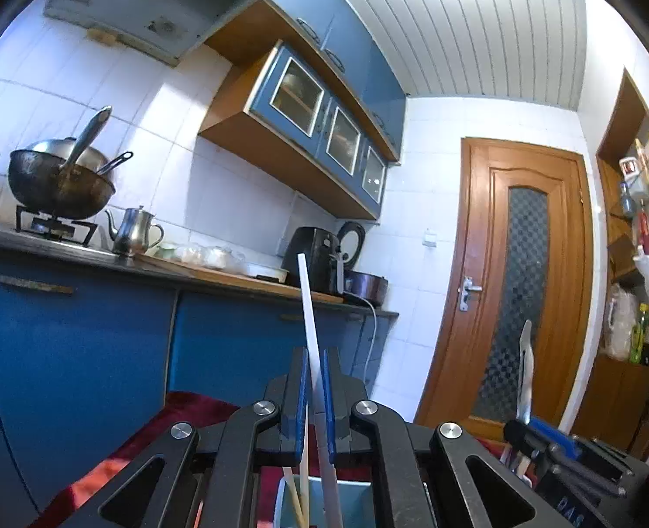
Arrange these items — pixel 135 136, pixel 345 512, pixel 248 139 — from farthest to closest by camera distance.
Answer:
pixel 248 139 → pixel 135 136 → pixel 345 512

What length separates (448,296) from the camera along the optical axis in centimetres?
132.2

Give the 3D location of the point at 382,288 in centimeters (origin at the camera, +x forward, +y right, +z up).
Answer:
(139.4, 30.3, -12.6)

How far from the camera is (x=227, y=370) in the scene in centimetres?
56.3

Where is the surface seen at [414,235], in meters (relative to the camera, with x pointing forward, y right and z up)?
(1.515, 0.526, 0.173)

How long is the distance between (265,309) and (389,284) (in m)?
1.035

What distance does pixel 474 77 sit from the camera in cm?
127.7

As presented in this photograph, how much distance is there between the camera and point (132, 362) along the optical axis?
368 millimetres

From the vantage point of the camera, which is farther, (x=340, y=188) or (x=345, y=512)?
(x=340, y=188)

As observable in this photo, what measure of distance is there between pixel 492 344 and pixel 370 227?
1008 millimetres

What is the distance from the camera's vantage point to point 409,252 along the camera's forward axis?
4.965 ft

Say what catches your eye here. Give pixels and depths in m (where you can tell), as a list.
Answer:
- white chopstick (308, 317)
- metal utensil (525, 370)
- blue holder (287, 505): 0.105 m

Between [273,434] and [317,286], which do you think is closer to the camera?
[273,434]

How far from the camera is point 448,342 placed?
4.159 feet

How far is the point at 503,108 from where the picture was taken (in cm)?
132.0

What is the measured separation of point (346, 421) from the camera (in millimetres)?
72

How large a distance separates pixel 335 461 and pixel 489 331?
4.660 ft

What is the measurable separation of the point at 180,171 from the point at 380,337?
1.235 meters
